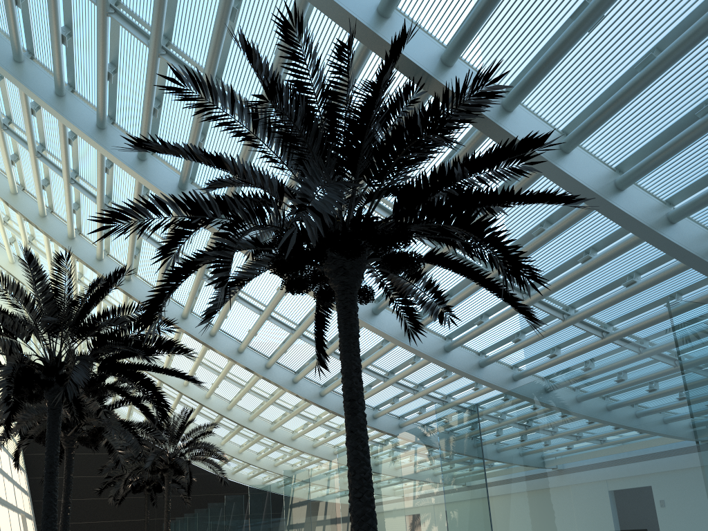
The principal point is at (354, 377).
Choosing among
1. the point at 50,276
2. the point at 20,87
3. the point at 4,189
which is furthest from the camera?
the point at 50,276

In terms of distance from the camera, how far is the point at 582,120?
7.90 meters

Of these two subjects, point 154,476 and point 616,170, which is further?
point 154,476

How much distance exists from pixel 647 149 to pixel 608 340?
4522 mm

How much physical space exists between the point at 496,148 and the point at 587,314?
18.4 ft

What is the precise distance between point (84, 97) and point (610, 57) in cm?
2333

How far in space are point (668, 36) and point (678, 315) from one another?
15.6 feet

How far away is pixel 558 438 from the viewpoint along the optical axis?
5.23 m

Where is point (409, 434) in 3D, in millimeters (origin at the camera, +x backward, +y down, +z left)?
(-7749, 731, -715)

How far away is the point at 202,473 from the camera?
35317 mm

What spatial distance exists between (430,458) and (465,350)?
719cm

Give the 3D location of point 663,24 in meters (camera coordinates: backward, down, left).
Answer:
(-6.55, -3.83, -3.36)

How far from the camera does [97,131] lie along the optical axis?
1198 centimetres

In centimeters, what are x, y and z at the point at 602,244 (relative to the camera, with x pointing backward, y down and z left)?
(-978, -216, -403)

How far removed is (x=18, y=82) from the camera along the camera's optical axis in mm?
11692

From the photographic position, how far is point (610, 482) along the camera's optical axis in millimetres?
4679

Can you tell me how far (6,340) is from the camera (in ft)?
36.1

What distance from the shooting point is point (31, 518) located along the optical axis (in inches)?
1165

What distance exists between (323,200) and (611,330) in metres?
8.65

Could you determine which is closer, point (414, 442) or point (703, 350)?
point (703, 350)

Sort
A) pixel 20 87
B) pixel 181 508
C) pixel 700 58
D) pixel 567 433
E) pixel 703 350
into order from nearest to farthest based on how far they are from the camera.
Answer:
pixel 703 350, pixel 567 433, pixel 700 58, pixel 20 87, pixel 181 508

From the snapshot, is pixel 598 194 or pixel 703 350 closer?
pixel 703 350

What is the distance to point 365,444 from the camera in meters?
6.31
